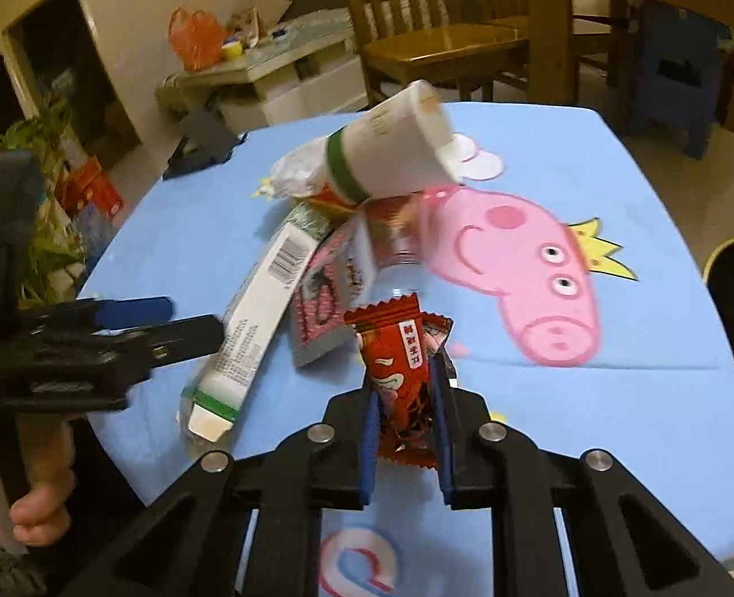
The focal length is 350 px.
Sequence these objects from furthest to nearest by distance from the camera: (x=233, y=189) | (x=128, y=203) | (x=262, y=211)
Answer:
(x=128, y=203)
(x=233, y=189)
(x=262, y=211)

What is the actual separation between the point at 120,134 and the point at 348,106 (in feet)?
9.04

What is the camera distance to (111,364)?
10.5 centimetres

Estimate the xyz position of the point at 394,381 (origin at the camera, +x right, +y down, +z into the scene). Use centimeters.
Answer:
(0.8, 2.6, 10.6)

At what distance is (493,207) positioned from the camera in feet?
0.80

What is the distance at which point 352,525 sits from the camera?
0.14 m

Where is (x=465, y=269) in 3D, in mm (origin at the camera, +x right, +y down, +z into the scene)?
(62, -18, 214)

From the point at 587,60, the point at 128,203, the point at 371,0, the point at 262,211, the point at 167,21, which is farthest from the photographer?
the point at 167,21

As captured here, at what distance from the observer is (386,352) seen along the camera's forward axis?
0.11 m

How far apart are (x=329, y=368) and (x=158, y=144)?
9.952 ft

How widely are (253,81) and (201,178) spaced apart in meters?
1.02

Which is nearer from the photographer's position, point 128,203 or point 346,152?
point 346,152

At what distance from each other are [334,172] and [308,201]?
0.04 metres

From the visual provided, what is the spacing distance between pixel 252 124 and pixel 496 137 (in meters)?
1.32

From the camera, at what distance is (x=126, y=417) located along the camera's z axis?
0.21 metres

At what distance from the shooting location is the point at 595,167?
246mm

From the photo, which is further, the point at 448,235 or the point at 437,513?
the point at 448,235

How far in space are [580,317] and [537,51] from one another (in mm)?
736

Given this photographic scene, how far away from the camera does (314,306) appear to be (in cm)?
19.3

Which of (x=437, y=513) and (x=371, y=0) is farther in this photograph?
(x=371, y=0)

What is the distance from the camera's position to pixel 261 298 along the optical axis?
0.650 feet

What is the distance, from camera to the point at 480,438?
7.4 centimetres

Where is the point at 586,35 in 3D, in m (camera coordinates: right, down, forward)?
(0.613, -0.756, 0.638)
